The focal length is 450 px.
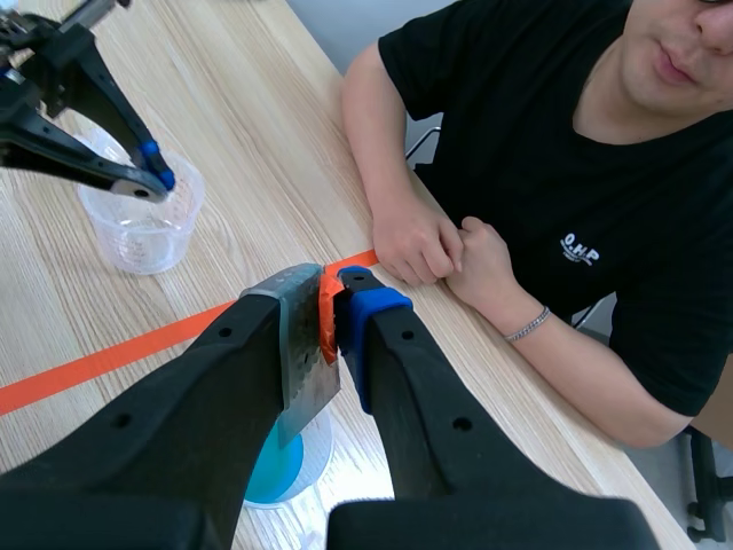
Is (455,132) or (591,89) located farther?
(455,132)

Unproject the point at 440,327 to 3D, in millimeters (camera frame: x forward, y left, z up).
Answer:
(535, -80, -65)

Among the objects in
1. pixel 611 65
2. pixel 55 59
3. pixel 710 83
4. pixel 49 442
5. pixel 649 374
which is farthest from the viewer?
pixel 649 374

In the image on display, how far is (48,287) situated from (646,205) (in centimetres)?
61.2

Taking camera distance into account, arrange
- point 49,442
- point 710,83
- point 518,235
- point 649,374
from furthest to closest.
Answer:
point 518,235 > point 649,374 > point 710,83 > point 49,442

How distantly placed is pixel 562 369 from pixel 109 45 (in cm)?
67.7

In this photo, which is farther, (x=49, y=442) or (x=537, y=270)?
(x=537, y=270)

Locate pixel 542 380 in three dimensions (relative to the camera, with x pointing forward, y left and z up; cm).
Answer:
(56.0, -21.2, -13.6)

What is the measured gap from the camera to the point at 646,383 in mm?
519

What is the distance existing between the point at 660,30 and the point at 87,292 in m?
0.537

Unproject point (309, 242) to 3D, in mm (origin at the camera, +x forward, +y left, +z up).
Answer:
(518, 73, 35)

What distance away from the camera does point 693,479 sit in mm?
1636

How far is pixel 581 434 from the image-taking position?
0.543 metres

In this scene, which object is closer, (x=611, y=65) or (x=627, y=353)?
(x=611, y=65)

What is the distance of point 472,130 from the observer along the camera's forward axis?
2.012 ft

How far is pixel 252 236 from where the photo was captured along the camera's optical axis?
489mm

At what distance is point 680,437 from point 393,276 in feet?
5.818

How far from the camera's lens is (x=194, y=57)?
592mm

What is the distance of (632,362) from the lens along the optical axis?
0.532m

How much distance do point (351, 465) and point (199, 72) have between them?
1.690 ft

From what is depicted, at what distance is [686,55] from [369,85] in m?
0.372

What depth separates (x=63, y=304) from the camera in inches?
14.72

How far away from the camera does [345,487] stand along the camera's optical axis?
39.6 cm
